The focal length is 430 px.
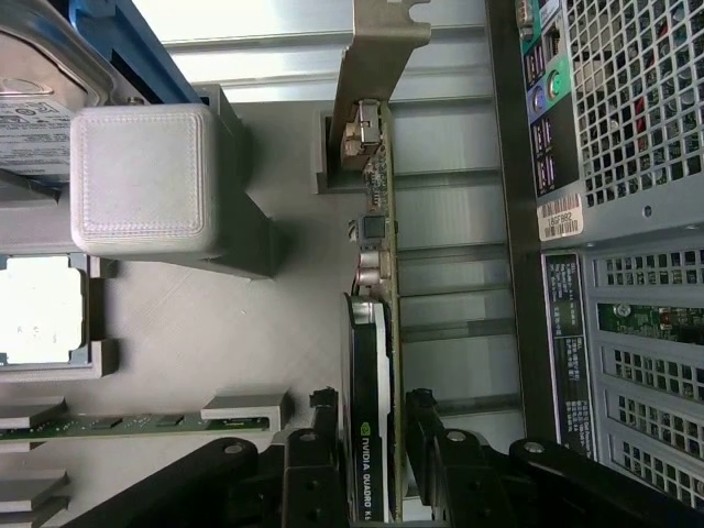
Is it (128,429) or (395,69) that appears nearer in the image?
(395,69)

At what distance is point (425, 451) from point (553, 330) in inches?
5.09

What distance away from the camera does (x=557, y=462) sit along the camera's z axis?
0.093 metres

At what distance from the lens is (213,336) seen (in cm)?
22.0

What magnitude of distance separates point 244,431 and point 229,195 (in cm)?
13.9

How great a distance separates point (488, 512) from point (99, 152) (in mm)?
96

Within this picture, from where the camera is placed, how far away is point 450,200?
22.8 centimetres

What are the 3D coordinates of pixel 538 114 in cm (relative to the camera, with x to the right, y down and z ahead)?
(8.9, -7.3, 20.3)

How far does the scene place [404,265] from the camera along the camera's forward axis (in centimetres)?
22.8

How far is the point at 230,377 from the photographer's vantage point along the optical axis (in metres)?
0.219

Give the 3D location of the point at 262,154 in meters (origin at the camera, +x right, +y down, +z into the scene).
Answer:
(-0.046, -0.059, 0.224)

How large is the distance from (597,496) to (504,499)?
19 mm

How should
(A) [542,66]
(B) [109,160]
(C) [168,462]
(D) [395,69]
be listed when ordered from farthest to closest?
(C) [168,462]
(A) [542,66]
(D) [395,69]
(B) [109,160]

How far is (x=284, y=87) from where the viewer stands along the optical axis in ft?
0.749

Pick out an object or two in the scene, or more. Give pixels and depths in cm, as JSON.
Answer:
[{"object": "grey tray", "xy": [221, 318], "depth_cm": 22.0}]

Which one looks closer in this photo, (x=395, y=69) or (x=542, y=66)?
(x=395, y=69)

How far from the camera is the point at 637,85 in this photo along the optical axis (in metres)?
0.142

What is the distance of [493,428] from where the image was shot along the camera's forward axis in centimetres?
22.4
